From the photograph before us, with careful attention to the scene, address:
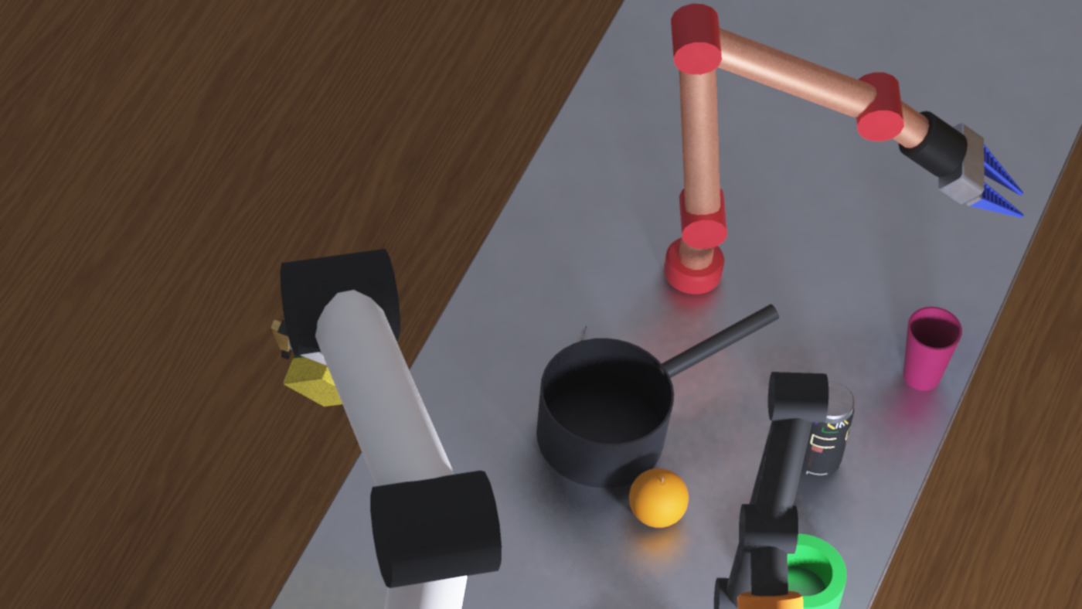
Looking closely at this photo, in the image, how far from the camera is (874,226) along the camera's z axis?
4650 mm

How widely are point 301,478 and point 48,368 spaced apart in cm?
45.6

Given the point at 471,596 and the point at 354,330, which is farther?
the point at 471,596

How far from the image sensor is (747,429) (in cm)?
441.9

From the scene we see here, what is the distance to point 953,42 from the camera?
4.87m

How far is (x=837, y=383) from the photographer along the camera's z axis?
431.2 centimetres

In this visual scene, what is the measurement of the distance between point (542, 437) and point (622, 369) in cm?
14.9

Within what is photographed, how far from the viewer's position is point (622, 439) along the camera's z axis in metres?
4.39

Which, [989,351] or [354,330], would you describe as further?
[989,351]

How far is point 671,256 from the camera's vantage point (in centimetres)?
454.2

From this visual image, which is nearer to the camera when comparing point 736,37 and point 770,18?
point 736,37

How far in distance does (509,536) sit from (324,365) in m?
0.42

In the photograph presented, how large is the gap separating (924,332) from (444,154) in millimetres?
1524

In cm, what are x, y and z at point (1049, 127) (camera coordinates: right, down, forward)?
(71.1, -24.7, 478.8)

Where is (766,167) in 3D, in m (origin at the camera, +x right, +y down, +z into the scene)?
(0.310, -0.189, 4.700)

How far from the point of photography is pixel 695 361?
436.1 cm

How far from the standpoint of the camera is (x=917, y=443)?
4427 millimetres
